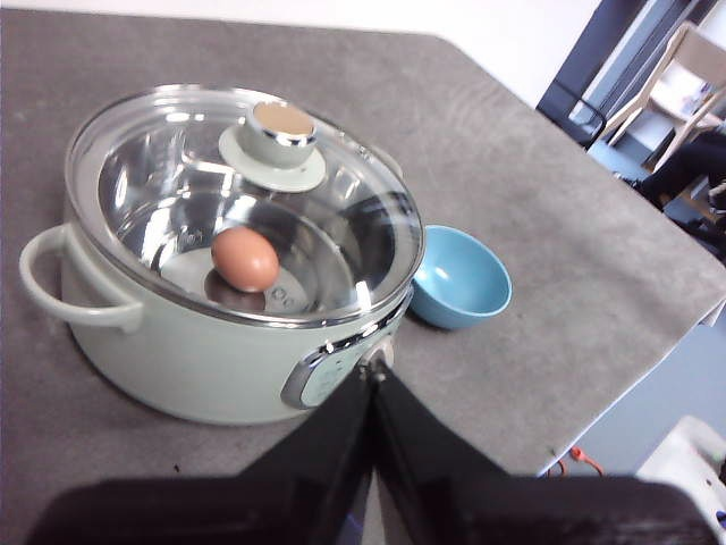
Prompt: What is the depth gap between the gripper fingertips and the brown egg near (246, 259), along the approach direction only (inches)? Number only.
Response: 9.7

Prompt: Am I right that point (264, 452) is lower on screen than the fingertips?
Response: yes

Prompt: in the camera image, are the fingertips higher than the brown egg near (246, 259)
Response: no

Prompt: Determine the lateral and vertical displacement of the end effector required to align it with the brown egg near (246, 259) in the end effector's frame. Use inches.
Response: 3.6 left; 2.0 down

